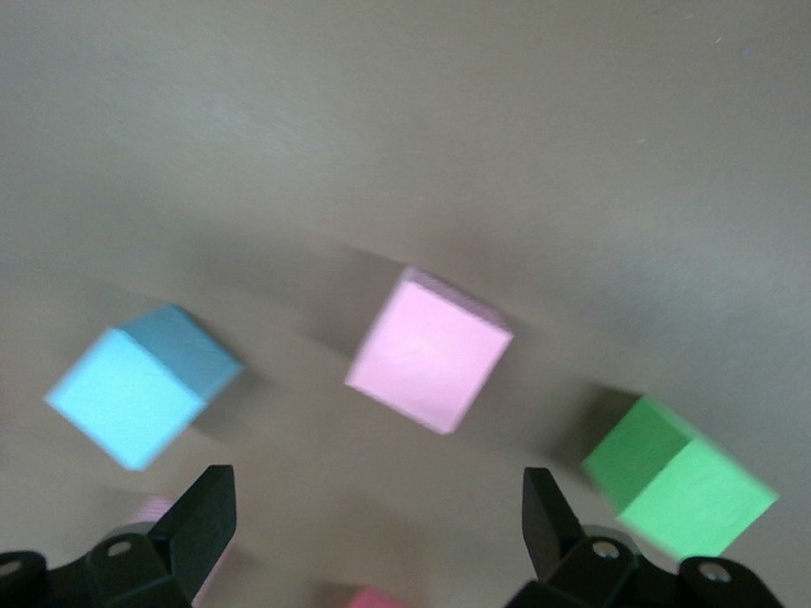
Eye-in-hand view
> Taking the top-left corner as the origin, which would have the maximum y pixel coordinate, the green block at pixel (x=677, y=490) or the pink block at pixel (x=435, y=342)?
the green block
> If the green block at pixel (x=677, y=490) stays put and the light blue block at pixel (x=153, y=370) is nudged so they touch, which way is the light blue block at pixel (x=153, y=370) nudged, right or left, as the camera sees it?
right
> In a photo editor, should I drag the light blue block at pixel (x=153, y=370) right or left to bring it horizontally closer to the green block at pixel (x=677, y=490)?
right
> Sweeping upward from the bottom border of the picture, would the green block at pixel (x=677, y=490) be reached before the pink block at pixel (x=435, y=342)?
yes
